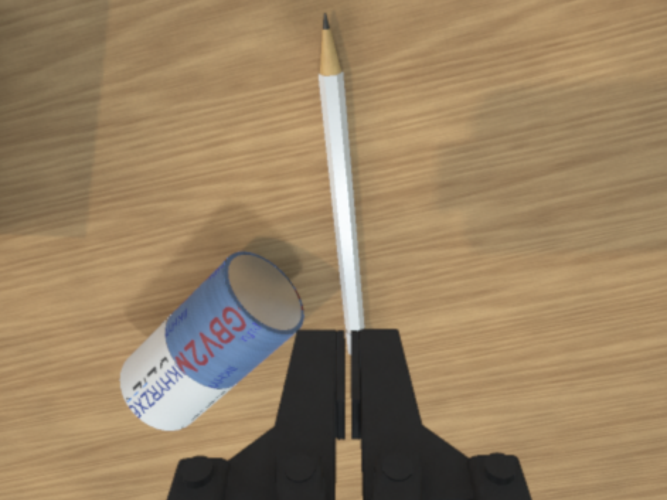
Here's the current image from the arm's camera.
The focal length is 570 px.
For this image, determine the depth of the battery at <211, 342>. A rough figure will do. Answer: 18 cm
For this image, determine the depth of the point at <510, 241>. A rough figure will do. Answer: 19 cm
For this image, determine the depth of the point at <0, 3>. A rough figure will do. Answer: 15 cm
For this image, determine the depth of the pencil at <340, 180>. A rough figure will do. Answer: 17 cm
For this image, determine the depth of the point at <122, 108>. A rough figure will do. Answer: 17 cm
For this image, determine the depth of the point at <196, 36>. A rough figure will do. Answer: 16 cm
